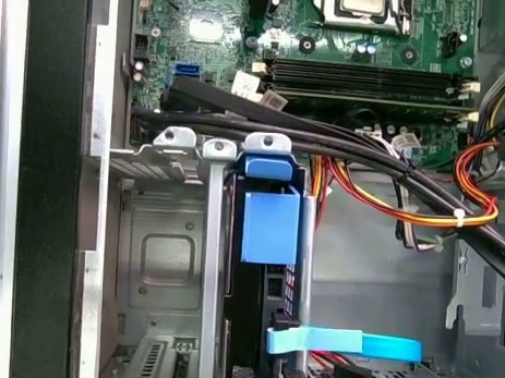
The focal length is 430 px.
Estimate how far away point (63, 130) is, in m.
0.137
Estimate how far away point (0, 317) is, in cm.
30.2
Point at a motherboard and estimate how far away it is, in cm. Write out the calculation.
Pixel: (340, 31)
Opposite edges: (134, 51), (473, 57)
Apparent size = √((473 − 134)² + (57 − 51)²) = 339 px
True size ≈ 24.2 cm
Depth = focal length × true size / apparent size = 430 × 24.2 / 339 = 30.7 cm
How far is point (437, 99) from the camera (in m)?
0.306
